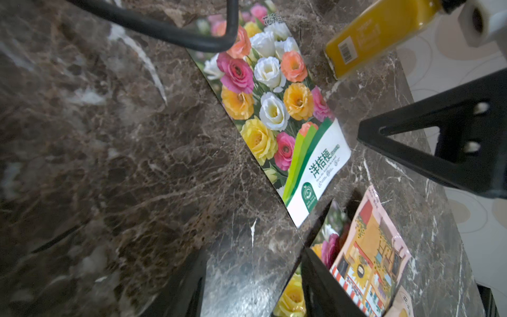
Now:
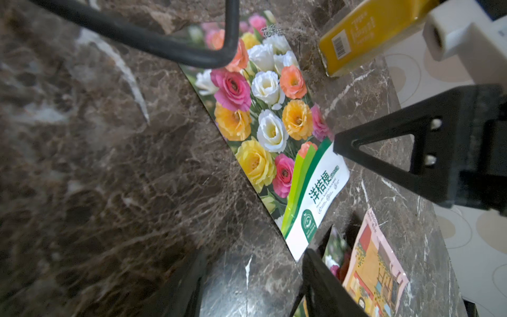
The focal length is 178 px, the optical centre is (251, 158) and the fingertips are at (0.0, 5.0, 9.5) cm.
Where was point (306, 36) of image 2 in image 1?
[307, 21]
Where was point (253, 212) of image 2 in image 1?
[257, 182]
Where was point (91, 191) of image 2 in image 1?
[125, 157]
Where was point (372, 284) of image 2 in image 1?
[372, 254]
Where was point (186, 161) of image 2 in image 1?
[198, 136]
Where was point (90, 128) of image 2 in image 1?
[122, 107]
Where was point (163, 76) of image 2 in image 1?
[176, 64]
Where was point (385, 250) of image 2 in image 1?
[387, 225]
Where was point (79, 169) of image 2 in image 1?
[115, 140]
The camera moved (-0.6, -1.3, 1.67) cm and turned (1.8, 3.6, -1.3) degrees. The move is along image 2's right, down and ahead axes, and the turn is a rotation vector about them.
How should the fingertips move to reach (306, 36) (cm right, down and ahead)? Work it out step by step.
In image 1: (307, 21)
Lens distortion: small
Corrected for the turn = (307, 21) rotated by (-1.8, -3.6, 1.3) degrees = (297, 33)
Shift in x = 297 - 306 = -9 px, too small to triangulate
Estimated depth ≈ 20.0 cm
Right of the camera ≈ 6.2 cm
Down from the camera ≈ -12.9 cm
From the fingertips = (right, down, depth) - fingertips = (6.2, -12.9, 20.0) - (0.0, 5.0, 9.5) = (6.2, -17.9, 10.5) cm
If I closed now, would that point be between the fingertips? no
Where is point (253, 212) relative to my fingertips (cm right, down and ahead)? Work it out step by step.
In image 1: (257, 182)
Lens distortion: small
Corrected for the turn = (257, 182) rotated by (-1.8, -3.6, 1.3) degrees = (245, 188)
Shift in y = 188 - 212 = -24 px
Pixels from centre = 188 - 158 = 30 px
Depth = (focal length · move down - pixels from centre · move ahead) / shift = (178 · (-1.3) - 30 · 1.67) / (-24) = (-231.4 - 50.1) / (-24) = -281.5 / (-24) = 11.7 cm
Right of the camera ≈ 0.1 cm
Down from the camera ≈ 3.3 cm
From the fingertips = (right, down, depth) - fingertips = (0.1, 3.3, 11.7) - (0.0, 5.0, 9.5) = (0.1, -1.7, 2.2) cm
If I closed now, would that point be between the fingertips? no
